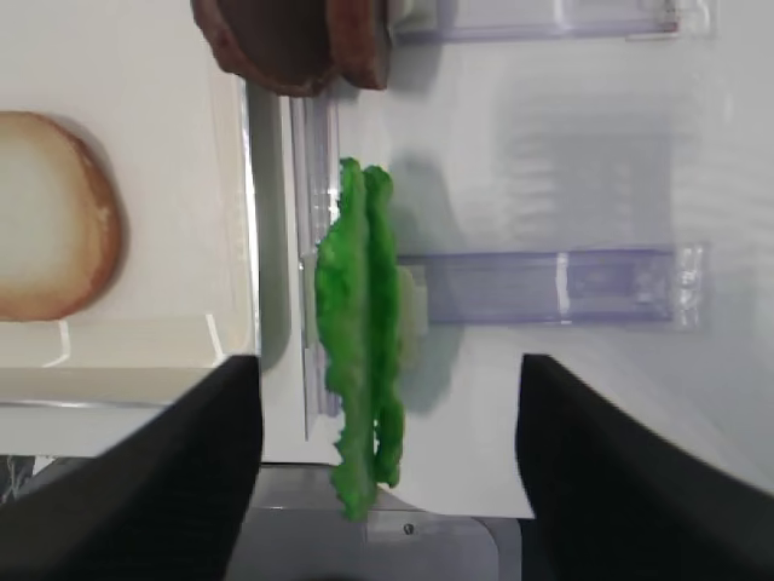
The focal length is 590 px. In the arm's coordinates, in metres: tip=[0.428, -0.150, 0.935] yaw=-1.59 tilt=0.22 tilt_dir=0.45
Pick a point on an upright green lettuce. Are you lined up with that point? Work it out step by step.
Upright green lettuce: at (360, 351)
Where the gripper would land: (407, 320)
Error right in the picture ≈ -0.012 m
Error up in the picture ≈ -0.003 m
Picture right, in the arm's axes = (cos(yaw), sin(yaw)) = (cos(-1.59), sin(-1.59)) = (-0.019, -1.000)
Picture up, in the arm's axes = (-sin(yaw), cos(yaw)) = (1.000, -0.019)
Move = error right * picture right + error up * picture up = -0.012 * (-0.019, -1.000) + (-0.003) * (1.000, -0.019) = (-0.003, 0.012) m
Target = tip + move = (0.428, -0.150) + (-0.003, 0.012) = (0.425, -0.138) m
Length of the move = sqrt((-0.003)^2 + 0.012^2) = 0.012 m
Lined up (within 0.02 m)? 0.012 < 0.02, so yes
